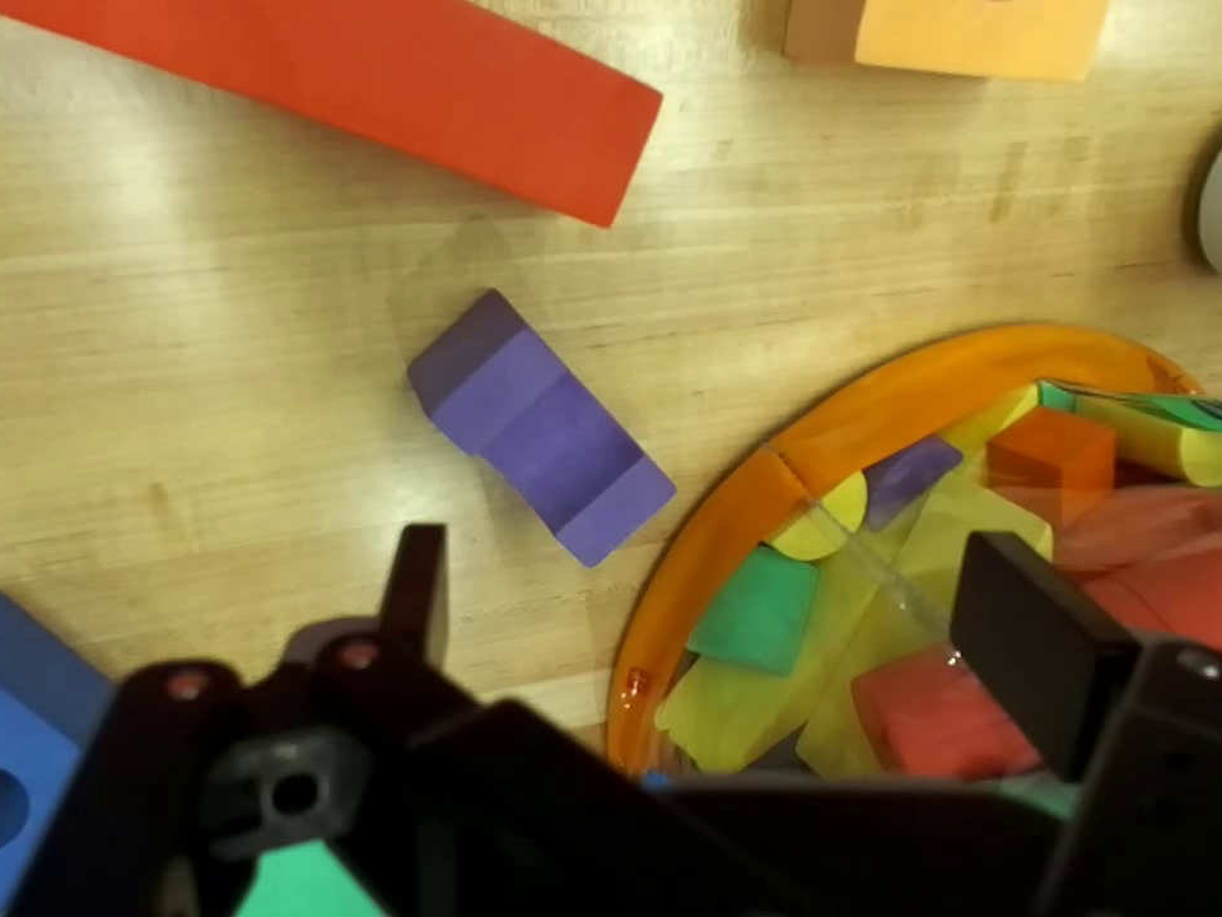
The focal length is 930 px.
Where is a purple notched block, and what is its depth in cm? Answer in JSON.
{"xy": [503, 396], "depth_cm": 25.7}
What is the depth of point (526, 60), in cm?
21.5
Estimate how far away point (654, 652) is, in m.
0.34
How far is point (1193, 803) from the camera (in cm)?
8.5
